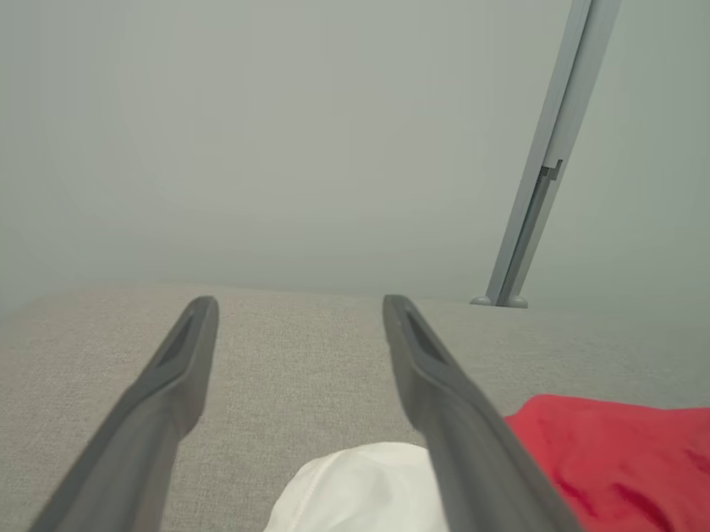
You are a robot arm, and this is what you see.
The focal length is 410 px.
Where in the image do you see any garment, and how far from the camera (in millimetres)? Not visible? Then just say "can't see it".
<653, 463>, 234mm
Does the spot at <74, 519> lie farther from the camera than the spot at <557, 316>?
No.
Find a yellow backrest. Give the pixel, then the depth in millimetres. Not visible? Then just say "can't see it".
can't see it
